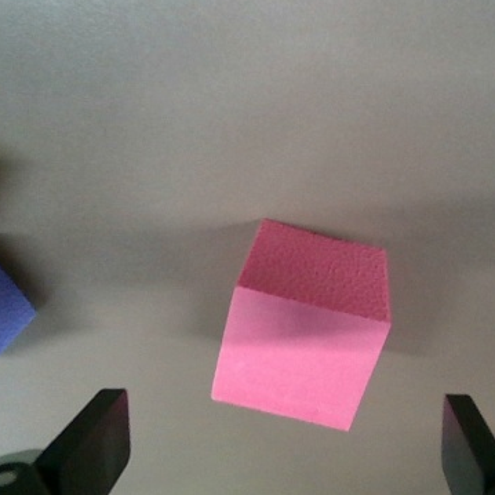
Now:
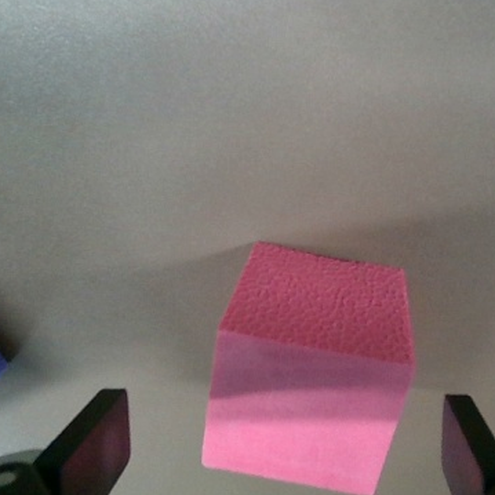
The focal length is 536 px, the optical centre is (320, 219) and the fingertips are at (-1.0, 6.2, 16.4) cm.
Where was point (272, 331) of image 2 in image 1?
[278, 290]
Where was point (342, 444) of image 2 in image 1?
[327, 386]
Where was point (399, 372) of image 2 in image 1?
[377, 329]
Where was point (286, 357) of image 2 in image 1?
[288, 312]
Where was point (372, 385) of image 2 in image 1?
[355, 339]
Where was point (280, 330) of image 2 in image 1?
[284, 289]
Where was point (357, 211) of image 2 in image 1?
[350, 198]
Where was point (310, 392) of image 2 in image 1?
[305, 342]
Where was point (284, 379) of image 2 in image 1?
[285, 330]
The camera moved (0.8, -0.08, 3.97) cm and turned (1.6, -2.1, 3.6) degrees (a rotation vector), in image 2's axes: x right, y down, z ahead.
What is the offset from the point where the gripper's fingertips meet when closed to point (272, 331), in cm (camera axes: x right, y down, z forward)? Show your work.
Match in image 1: (278, 290)
Lens distortion: small
Corrected for the turn = (278, 290) rotated by (-1.6, 2.1, -3.6) degrees = (303, 307)
Shift in x = 303 - 272 = 31 px
Pixels from centre = 303 - 320 = -17 px
Depth = (focal length × move right - pixels from centre × move ahead) / shift = (536 × 0.8 - (-17) × 3.97) / 31 = (428.8 - (-67.49)) / 31 = 496.29 / 31 = 16.0 cm
Right of the camera = (x - centre x) × depth / focal length = (272 - 320) × 16.0 / 536 = -1.4 cm
Down from the camera = (y - centre y) × depth / focal length = (331 - 219) × 16.0 / 536 = 3.3 cm
Offset = (right, down, depth) - fingertips = (-1.4, 3.3, 16.0) - (-1.0, 6.2, 16.4) = (-0.4, -2.9, -0.4) cm
Between the fingers? no
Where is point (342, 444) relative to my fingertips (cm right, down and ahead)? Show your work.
Match in image 1: (327, 386)
Lens distortion: small
Corrected for the turn = (327, 386) rotated by (-1.6, 2.1, -3.6) degrees = (358, 401)
Shift in y = 401 - 444 = -43 px
Pixels from centre = 401 - 219 = 182 px
Depth = (focal length × move down - pixels from centre × move ahead) / shift = (536 × (-0.08) - 182 × 3.97) / (-43) = (-42.88 - 722.54) / (-43) = -765.42 / (-43) = 17.8 cm
Right of the camera = (x - centre x) × depth / focal length = (342 - 320) × 17.8 / 536 = 0.7 cm
Down from the camera = (y - centre y) × depth / focal length = (444 - 219) × 17.8 / 536 = 7.5 cm
Offset = (right, down, depth) - fingertips = (0.7, 7.5, 17.8) - (-1.0, 6.2, 16.4) = (1.7, 1.3, 1.4) cm
Between the fingers? maybe
